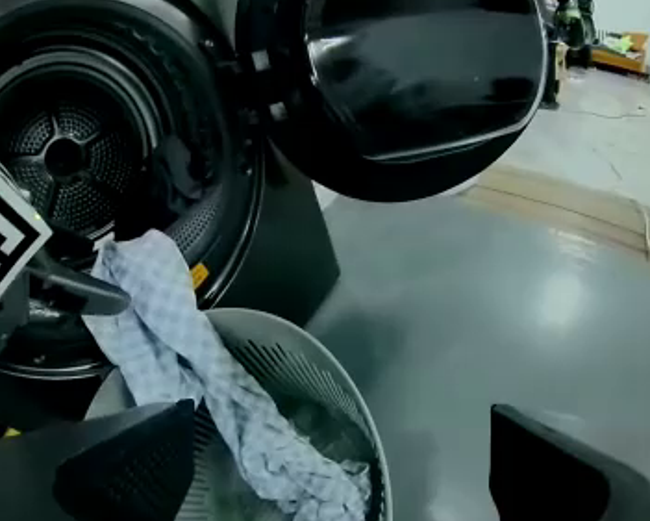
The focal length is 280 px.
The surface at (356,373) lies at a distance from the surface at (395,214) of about 499 mm.
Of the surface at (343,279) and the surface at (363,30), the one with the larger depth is the surface at (343,279).
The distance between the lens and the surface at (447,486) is 328 mm.
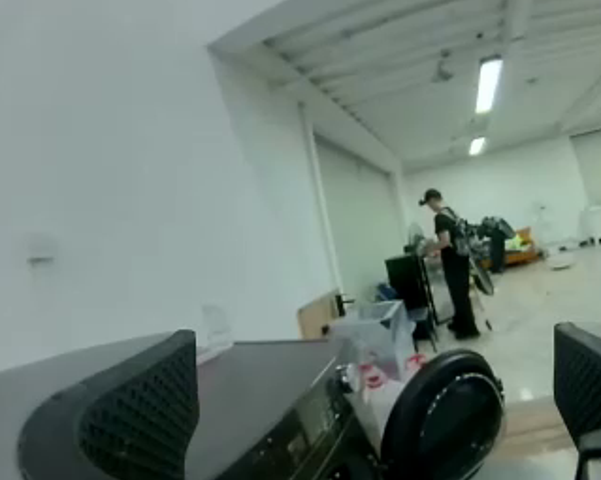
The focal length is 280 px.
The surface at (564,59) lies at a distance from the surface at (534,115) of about 1848 mm.
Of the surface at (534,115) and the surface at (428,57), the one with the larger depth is the surface at (534,115).
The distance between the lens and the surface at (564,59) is 1858 mm.
